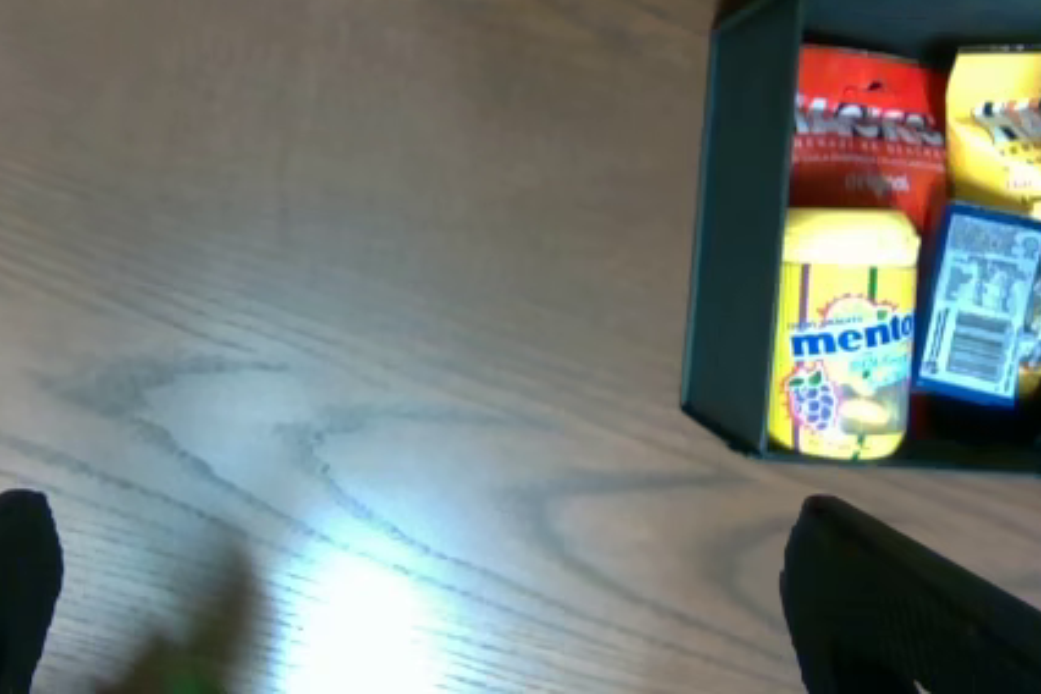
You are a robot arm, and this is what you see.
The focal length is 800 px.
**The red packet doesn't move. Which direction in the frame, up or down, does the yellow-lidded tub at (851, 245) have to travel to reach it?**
up

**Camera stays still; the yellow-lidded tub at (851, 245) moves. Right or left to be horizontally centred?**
left

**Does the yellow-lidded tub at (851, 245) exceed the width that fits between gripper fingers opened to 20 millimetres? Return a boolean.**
true

